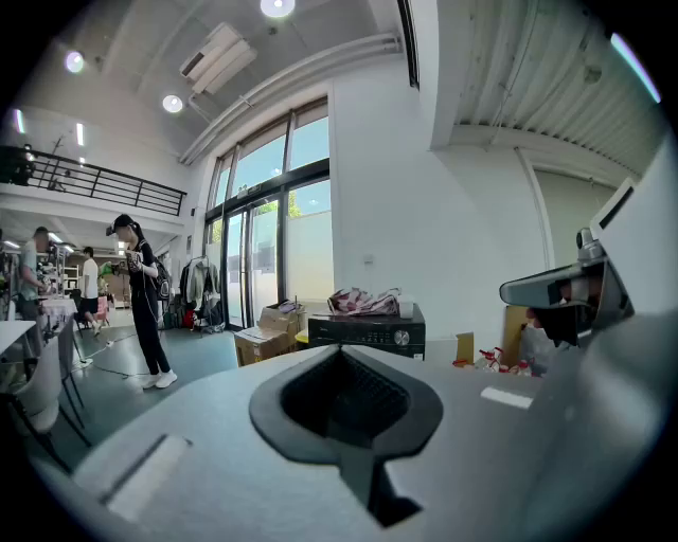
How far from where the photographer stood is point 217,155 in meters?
3.370

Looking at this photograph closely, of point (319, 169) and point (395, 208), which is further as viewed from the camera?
point (319, 169)

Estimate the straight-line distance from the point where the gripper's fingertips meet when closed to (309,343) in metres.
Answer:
0.808

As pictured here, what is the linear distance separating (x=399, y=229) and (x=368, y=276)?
0.561 metres

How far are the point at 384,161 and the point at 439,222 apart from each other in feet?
2.929

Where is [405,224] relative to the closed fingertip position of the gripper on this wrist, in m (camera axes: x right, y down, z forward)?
(0.636, -0.472, 1.335)

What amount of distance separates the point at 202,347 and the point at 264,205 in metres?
2.583

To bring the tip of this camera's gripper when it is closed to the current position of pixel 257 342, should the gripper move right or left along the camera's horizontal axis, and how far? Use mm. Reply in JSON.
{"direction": "left", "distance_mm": 753}

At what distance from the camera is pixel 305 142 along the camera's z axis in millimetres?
2386

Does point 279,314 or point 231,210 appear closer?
point 279,314

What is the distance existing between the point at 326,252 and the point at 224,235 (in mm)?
2485

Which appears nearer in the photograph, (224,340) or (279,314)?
(279,314)

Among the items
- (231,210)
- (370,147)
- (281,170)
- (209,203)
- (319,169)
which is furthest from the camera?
(209,203)

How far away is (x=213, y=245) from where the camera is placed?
317.8 centimetres

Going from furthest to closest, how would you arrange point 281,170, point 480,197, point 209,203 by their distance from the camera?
point 209,203
point 281,170
point 480,197

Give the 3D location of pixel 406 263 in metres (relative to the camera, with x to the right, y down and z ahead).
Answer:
(0.639, -0.049, 1.435)

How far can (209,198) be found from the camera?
3387 mm

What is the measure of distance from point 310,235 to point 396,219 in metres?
1.175

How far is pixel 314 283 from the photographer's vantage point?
2111mm

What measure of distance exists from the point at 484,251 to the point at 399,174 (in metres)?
1.130

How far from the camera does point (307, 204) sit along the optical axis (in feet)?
7.352

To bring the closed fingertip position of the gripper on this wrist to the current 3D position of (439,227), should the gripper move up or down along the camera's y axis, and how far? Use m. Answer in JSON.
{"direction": "up", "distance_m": 0.440}

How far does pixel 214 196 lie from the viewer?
3416 millimetres

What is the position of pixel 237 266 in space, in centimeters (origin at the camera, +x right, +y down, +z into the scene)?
(-192.0, -3.8, 275.9)

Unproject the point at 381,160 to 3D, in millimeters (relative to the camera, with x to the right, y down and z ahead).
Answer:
(481, -1195, 1537)

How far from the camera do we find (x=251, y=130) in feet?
9.481

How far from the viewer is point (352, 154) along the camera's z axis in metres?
1.669
